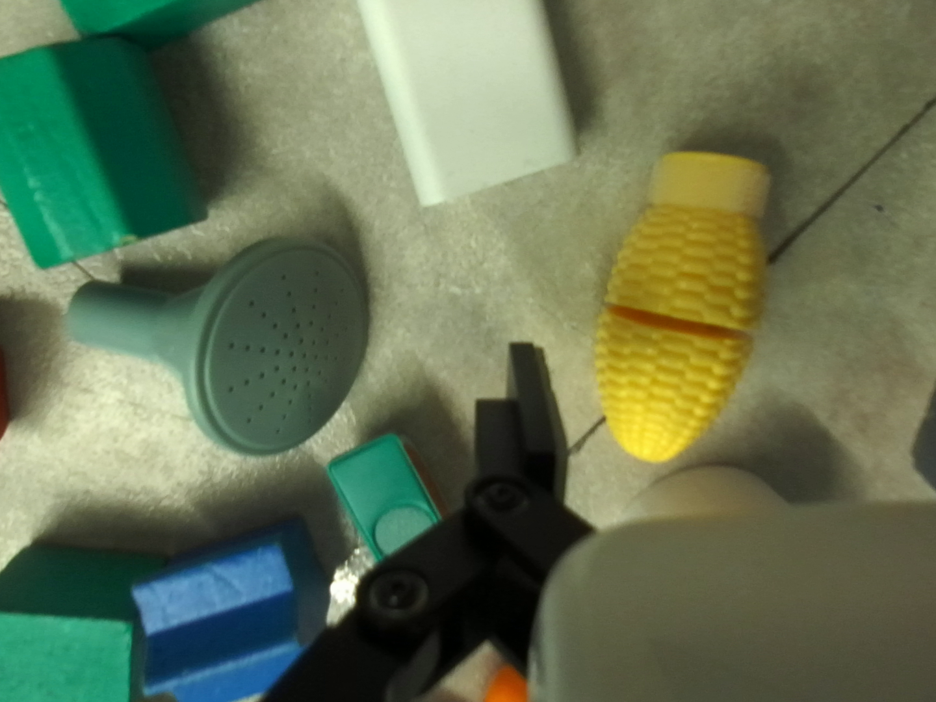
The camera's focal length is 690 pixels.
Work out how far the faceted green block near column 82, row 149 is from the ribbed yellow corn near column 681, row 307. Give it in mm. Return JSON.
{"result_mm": 133}
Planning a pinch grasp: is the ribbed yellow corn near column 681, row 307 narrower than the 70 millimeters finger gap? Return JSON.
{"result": true}
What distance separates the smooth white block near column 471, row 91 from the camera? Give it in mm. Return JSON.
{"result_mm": 156}
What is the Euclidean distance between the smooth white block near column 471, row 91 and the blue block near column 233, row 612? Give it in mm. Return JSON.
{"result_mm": 141}
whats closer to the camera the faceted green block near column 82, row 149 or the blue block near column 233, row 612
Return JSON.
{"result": "faceted green block"}
